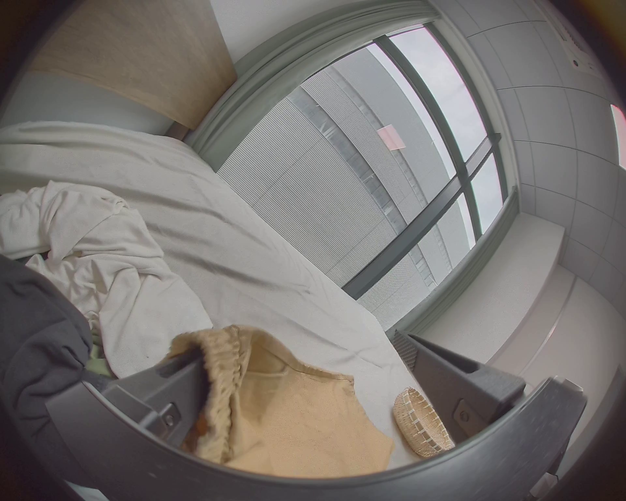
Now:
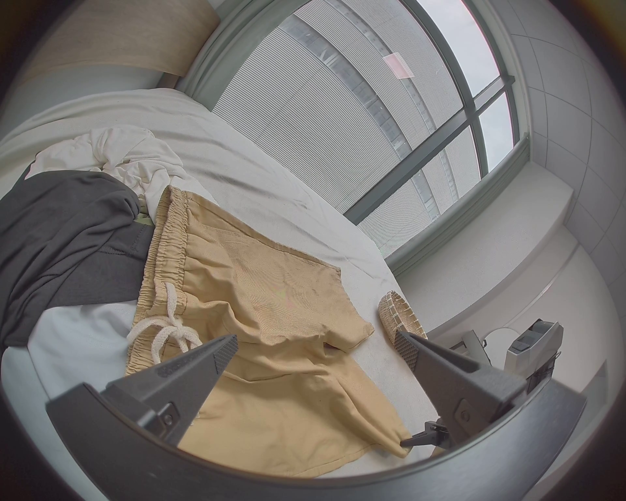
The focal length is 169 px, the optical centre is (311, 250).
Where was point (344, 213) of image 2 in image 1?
[343, 287]
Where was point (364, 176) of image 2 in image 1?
[363, 250]
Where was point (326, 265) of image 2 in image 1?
[338, 378]
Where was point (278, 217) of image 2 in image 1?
[282, 318]
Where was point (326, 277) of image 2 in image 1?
[340, 393]
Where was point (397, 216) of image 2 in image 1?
[397, 289]
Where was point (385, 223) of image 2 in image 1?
[384, 296]
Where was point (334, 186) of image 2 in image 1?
[333, 260]
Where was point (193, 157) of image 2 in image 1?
[183, 235]
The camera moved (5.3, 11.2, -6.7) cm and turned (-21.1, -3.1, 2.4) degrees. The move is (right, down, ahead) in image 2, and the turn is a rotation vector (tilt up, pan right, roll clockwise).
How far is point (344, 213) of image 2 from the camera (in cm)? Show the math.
Match in image 1: (343, 287)
Lens distortion: small
Without the rotation = (343, 287) rotated by (21.1, 3.1, -2.4) degrees = (353, 222)
Parallax in x = 353 - 344 = 9 px, too small to triangulate
Depth by eye ≈ 152.5 cm
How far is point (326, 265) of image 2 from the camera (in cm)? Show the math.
Match in image 1: (338, 378)
Lens distortion: too large to triangulate
Depth by eye ≈ 49.4 cm
